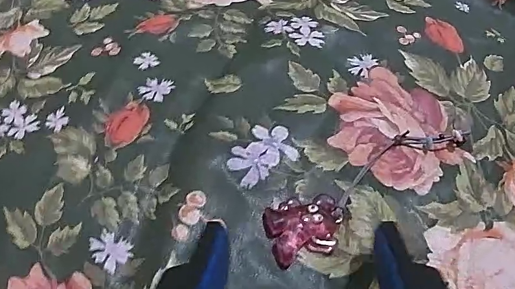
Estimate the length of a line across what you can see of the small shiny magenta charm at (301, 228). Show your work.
True span: about 2.8 cm
Edge pixels: (270, 240), (345, 213)
Span in the image = sqrt((345 - 270)^2 + (240 - 213)^2) = 80 px
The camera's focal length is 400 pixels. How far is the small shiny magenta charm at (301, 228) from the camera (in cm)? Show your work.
Depth = focal length * true span / span in the image = 400 * 2.8 / 80 = 14.0 cm
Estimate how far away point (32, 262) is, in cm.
10.8
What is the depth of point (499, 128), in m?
0.169
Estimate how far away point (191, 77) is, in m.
0.164
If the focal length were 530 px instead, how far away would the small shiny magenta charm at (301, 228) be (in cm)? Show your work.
Depth = focal length * true span / span in the image = 530 * 2.8 / 80 = 18.6 cm
